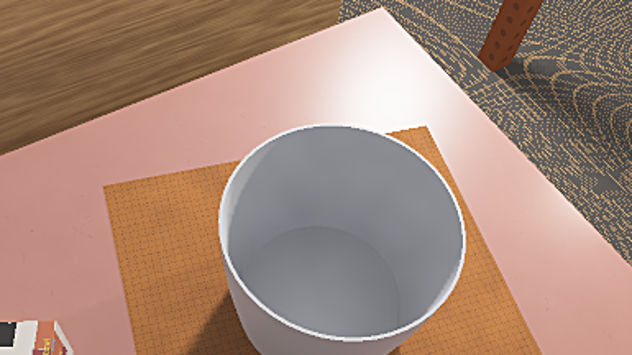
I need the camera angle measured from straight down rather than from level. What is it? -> 35°
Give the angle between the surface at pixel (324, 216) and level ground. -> 81°
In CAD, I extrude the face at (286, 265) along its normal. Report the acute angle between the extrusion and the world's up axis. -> 0°
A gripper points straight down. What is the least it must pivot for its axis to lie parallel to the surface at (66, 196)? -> 90°
